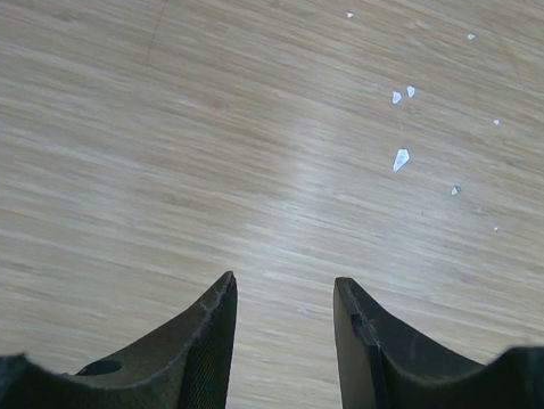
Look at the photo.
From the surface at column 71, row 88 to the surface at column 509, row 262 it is 0.327 metres.
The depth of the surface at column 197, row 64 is 0.286 metres.
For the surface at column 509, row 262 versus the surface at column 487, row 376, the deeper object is the surface at column 509, row 262.
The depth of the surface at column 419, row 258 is 0.321 metres.
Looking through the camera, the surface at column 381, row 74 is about 0.292 metres away.
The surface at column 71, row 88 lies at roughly 0.286 metres from the camera.
